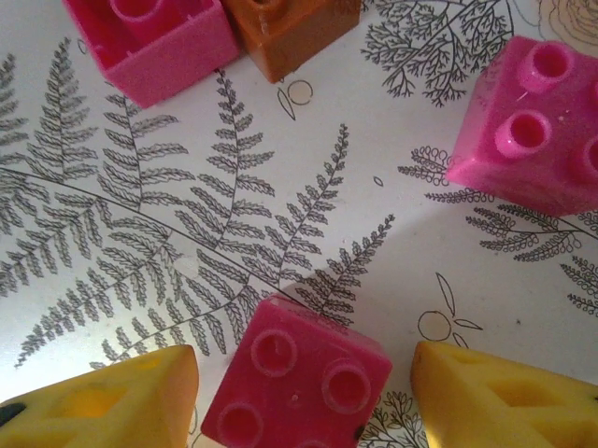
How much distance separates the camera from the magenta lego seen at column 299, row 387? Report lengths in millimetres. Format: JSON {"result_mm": 76}
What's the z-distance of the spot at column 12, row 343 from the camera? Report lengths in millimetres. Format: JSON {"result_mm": 101}
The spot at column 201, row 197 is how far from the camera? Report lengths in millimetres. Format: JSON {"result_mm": 102}
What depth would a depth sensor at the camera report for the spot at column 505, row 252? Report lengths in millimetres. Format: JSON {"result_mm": 95}
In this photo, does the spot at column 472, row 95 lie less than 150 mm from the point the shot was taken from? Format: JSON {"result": true}
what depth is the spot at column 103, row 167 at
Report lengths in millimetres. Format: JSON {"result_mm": 105}
